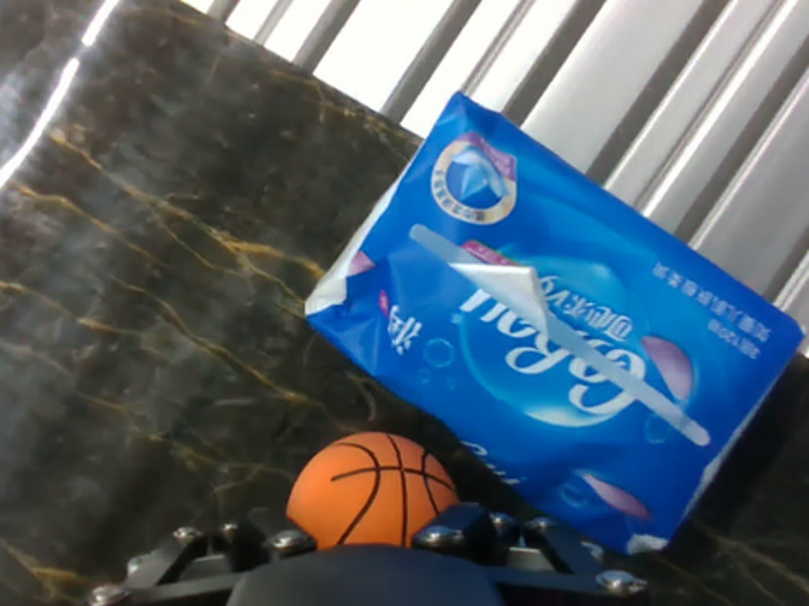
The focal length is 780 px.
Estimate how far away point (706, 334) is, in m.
0.25
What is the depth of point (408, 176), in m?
0.26
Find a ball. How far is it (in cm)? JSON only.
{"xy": [374, 489], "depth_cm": 24.4}
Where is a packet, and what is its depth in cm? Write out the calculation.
Location: (522, 307)
Edges: (374, 210), (725, 455)
Size in pixels = sqrt((725 - 374)^2 + (455 - 210)^2) = 428 px
True size: about 13.7 cm
Depth = focal length * true size / size in pixels = 780 * 13.7 / 428 = 25.0 cm
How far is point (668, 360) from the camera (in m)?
0.25
